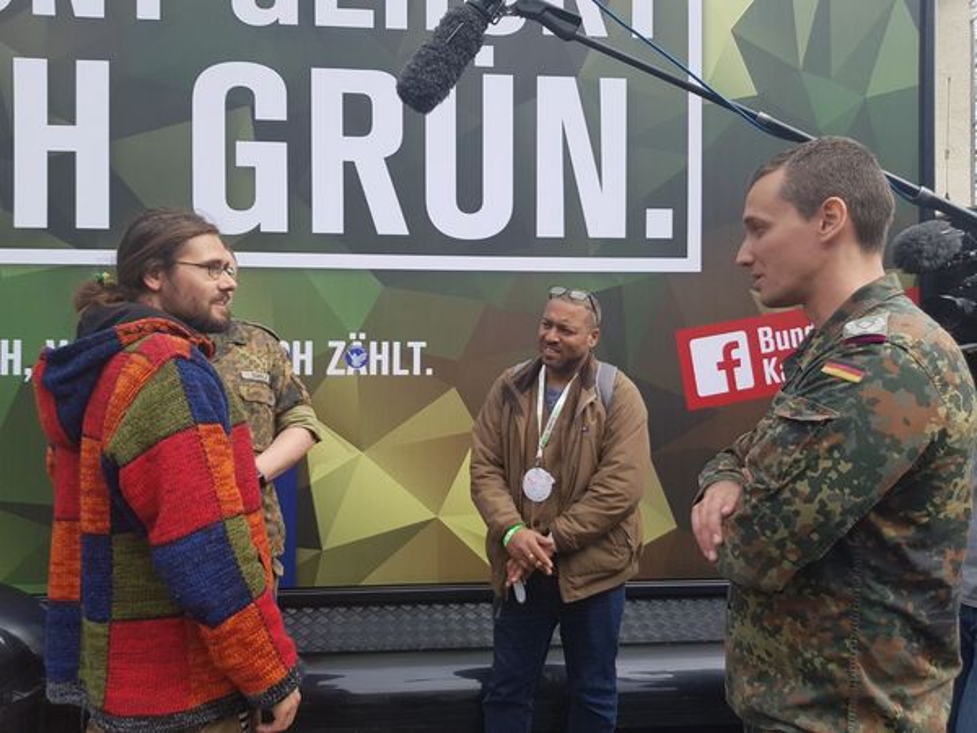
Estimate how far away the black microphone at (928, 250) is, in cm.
232.2
